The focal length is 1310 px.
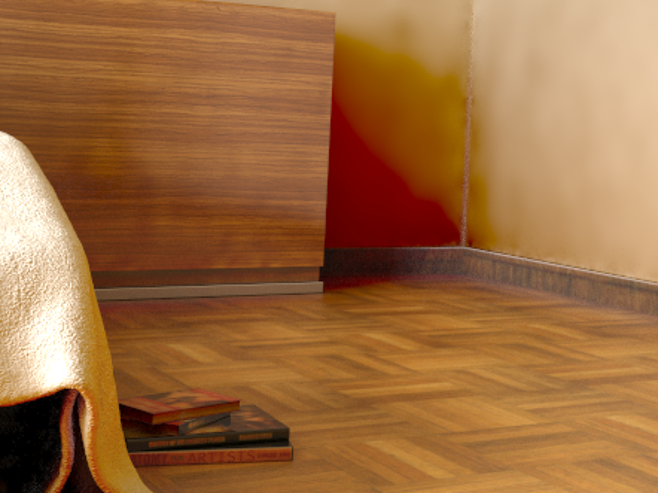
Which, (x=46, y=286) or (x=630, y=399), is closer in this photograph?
(x=46, y=286)

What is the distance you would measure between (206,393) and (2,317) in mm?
645

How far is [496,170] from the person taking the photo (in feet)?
15.8

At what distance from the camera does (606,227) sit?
166 inches

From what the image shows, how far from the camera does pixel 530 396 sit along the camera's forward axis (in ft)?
9.02

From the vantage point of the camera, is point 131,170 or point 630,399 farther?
point 131,170

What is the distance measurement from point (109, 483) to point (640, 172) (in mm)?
2603

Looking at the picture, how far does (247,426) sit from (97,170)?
1.83 m

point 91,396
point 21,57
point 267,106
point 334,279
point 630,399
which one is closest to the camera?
point 91,396

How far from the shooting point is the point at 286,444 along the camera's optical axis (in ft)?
7.32

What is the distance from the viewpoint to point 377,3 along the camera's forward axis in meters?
4.75

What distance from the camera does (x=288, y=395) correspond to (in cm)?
272

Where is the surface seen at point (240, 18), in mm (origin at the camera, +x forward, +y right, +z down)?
(4068, -276, -701)

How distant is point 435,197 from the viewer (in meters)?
4.94

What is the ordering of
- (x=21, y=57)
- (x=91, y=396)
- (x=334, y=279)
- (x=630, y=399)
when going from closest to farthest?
(x=91, y=396) → (x=630, y=399) → (x=21, y=57) → (x=334, y=279)

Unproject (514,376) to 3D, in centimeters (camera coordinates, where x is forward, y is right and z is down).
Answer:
(297, 41, 29)

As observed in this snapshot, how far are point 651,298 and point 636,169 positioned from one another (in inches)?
15.9

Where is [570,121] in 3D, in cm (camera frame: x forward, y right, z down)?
(438, 81, -41)

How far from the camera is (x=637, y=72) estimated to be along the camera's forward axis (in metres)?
4.05

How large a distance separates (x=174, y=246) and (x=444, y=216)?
1.27 meters

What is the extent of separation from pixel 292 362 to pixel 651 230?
1.45 metres

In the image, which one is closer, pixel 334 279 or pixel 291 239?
pixel 291 239

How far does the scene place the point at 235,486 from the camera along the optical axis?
207 cm
